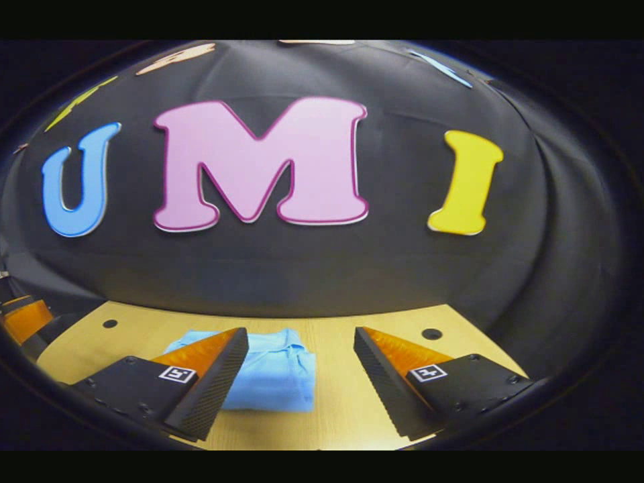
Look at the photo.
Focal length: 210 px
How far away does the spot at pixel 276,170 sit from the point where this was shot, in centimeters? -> 29.9 cm
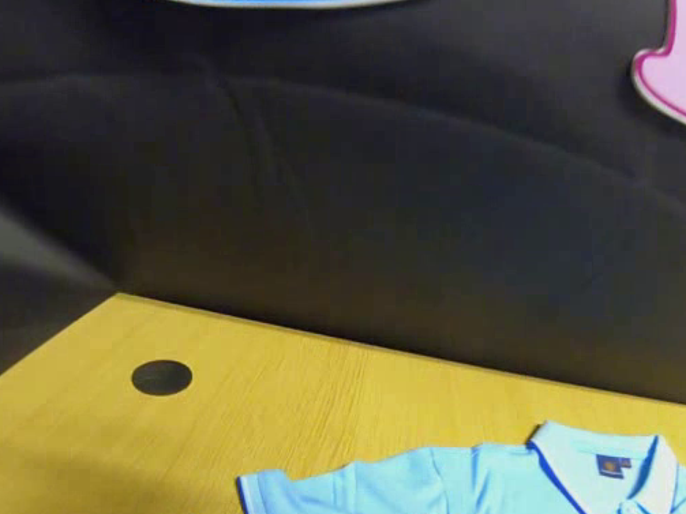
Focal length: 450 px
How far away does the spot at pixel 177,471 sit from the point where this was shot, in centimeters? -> 22.7 cm
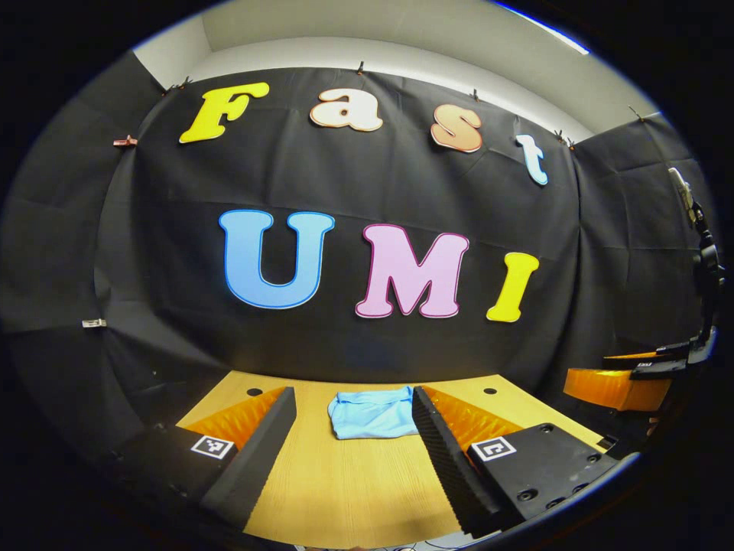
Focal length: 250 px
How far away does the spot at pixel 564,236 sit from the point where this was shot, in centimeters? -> 80.6 cm
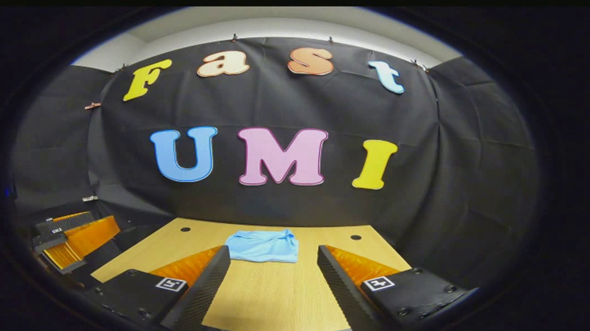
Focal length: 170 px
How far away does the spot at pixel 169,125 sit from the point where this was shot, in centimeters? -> 62.5 cm
